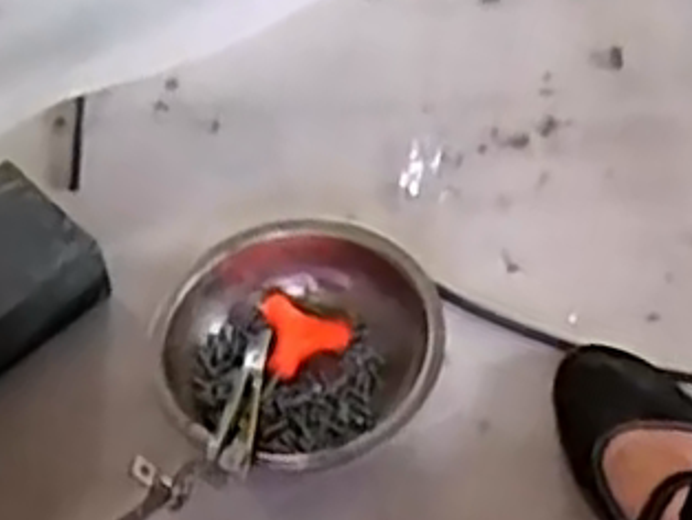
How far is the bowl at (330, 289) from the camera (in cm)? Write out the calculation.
Opposite edges: (156, 345), (445, 345)
Actual size: about 18.9 cm
Size in pixels = 445 - 156 = 289 px
Focal length: about 1330 px
Distance = focal length * actual size / size in pixels = 1330 * 18.9 / 289 = 87.0 cm
